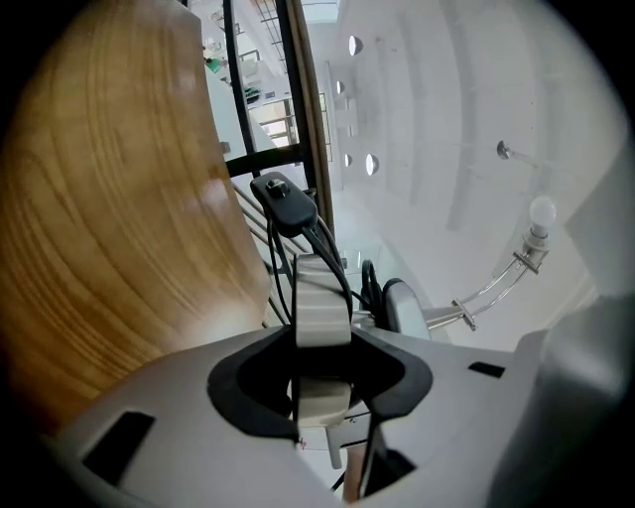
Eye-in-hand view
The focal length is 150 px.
Operator: what is distance of the surface at (214, 161) to the camera
Measure in cm. Round it. Reply in plain English.
Robot: The camera is 29 cm from the surface at (214, 161).
Operator: Find out if the surface at (315, 134) is farther than 20 cm from the camera
Return a boolean.
Robot: True
Operator: Give an estimate of the distance between the surface at (299, 194) and the surface at (317, 129). Measure in cm. Round it. Reply in plain English.
Robot: It comes to 40 cm.
Operator: What's the camera's distance to the surface at (303, 227)? Measure in cm. Round it. Reply in plain English.
Robot: 11 cm, roughly.
Operator: The surface at (317, 294) is how far from the camera? Measure in cm. Round it. Reply in plain English.
Robot: The surface at (317, 294) sits about 10 cm away.
